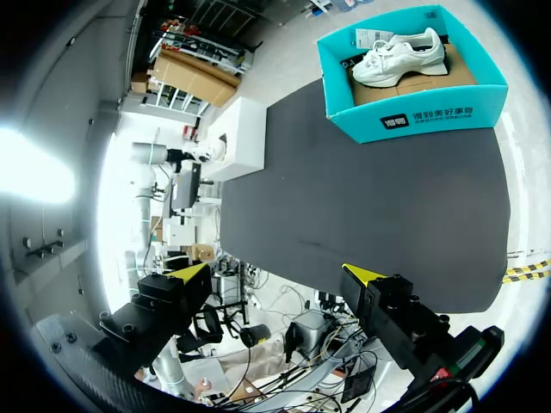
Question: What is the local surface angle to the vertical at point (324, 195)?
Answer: 90 degrees.

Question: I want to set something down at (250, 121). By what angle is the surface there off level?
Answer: 88 degrees.

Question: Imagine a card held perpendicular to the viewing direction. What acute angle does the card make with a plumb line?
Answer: 41 degrees.

